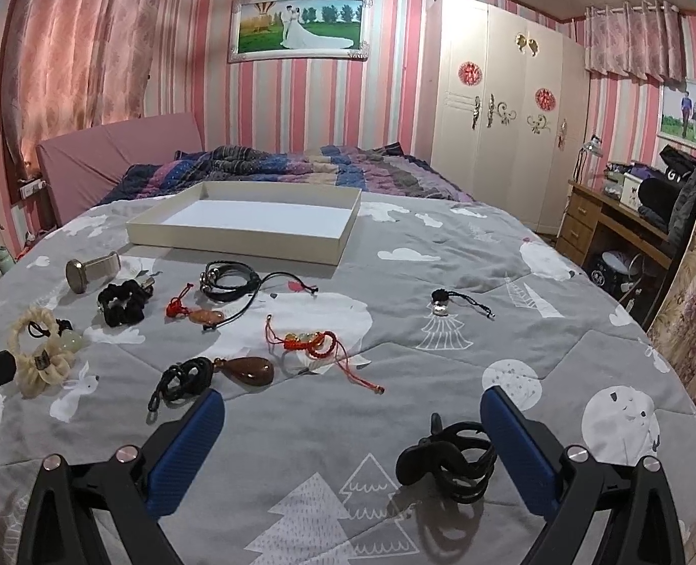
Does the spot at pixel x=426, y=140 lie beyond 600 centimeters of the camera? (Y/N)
N
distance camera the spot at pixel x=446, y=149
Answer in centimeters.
232.0 centimeters
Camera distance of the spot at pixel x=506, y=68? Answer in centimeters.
190.6 centimeters
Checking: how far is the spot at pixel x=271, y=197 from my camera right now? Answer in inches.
21.9 inches
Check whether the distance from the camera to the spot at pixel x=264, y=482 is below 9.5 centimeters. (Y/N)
N
